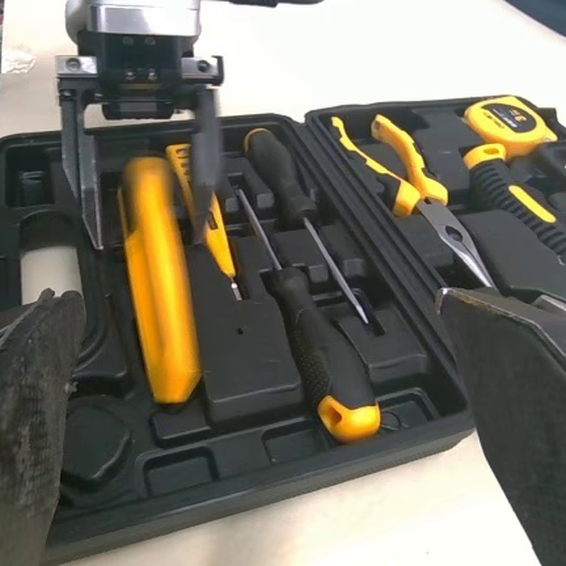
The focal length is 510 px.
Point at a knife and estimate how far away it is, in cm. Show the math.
Location: (156, 290)
Edge pixels: (129, 285), (187, 276)
Size in pixels = sqrt((187 - 129)^2 + (285 - 276)^2) = 59 px
Real size: about 2.6 cm
Distance = focal length * real size / size in pixels = 510 * 2.6 / 59 = 22.5 cm
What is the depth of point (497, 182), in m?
0.31
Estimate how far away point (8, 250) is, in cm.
23.6
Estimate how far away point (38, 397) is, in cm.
7.5
